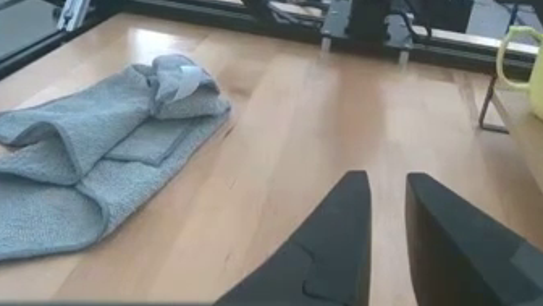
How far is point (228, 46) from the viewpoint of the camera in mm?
682

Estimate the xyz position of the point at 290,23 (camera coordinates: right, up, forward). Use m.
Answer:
(0.027, 0.178, 0.712)

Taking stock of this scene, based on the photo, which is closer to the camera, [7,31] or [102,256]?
[102,256]

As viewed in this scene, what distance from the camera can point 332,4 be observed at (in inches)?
29.60

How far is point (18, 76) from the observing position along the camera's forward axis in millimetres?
538

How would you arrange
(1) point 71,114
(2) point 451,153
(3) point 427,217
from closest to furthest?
(3) point 427,217 < (1) point 71,114 < (2) point 451,153

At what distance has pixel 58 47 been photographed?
2.008 feet

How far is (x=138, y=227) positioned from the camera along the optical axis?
1.185 feet

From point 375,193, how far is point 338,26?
1.163 ft

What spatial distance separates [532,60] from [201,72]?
0.487m

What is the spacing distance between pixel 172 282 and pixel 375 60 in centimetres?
47.6

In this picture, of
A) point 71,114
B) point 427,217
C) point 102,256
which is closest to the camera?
point 427,217

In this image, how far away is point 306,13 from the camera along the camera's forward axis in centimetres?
74.4

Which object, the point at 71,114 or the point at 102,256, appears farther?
the point at 71,114

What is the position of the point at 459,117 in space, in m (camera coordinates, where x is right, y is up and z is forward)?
(0.212, 0.040, 0.570)

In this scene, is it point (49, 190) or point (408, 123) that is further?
point (408, 123)

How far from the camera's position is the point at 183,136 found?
443 millimetres

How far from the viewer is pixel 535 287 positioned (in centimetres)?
6.0

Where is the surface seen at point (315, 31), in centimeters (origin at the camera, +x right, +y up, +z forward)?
(6.2, 16.6, 70.9)

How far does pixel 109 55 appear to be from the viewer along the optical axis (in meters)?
0.607

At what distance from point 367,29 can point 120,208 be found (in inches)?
17.80

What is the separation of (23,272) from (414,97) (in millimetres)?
440

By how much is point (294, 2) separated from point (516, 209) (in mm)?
479
